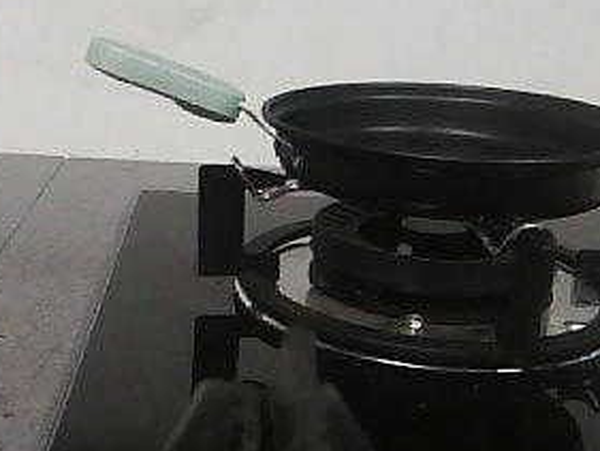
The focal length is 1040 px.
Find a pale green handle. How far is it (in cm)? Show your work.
Position in the image: (206, 95)
Endpoints: (87, 50), (241, 109)
Size in the image = sqrt((241 - 87)**2 + (109 - 50)**2) = 165 px
Physical size ~ 6.5 cm
Distance = focal length * physical size / size in the image = 1040 * 6.5 / 165 = 41.0 cm
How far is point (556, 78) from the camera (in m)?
0.740
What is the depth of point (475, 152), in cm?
50.8
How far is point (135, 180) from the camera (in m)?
0.696
